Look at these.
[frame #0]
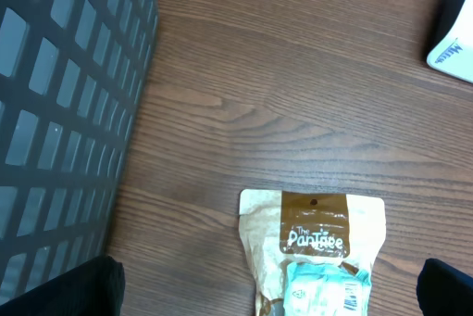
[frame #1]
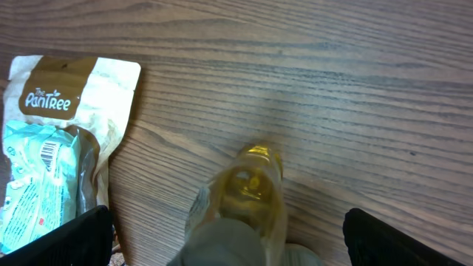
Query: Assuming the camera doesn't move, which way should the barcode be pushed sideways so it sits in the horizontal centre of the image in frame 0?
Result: Left.
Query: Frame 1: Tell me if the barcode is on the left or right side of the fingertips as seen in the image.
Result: Left.
